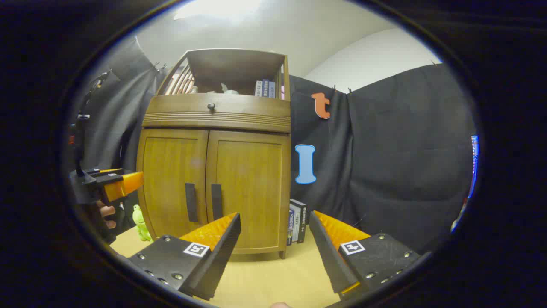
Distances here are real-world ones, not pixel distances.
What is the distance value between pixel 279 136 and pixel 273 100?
0.162 metres

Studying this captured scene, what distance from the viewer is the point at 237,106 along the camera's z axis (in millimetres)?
418

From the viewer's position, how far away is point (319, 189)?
94.6 centimetres

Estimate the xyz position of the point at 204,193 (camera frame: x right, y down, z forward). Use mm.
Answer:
(-214, 125, 365)

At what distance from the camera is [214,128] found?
39.6 centimetres

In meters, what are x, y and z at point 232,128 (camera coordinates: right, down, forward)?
(-0.132, -0.102, 0.413)

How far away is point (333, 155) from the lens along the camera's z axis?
993 millimetres

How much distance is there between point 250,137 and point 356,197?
3.279ft

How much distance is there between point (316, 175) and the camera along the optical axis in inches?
37.60

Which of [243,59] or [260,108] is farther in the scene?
[243,59]

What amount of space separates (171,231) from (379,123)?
1434 millimetres

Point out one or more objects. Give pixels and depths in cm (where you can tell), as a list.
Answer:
- green frog toy [139,222]
- tabletop [273,273]
- shoe cabinet [216,171]: 38.5 cm

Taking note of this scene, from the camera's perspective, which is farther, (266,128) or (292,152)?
(292,152)

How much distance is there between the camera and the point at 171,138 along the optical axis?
34.6 cm

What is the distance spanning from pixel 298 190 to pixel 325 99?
897 mm

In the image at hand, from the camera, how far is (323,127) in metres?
1.009

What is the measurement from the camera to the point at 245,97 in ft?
1.421
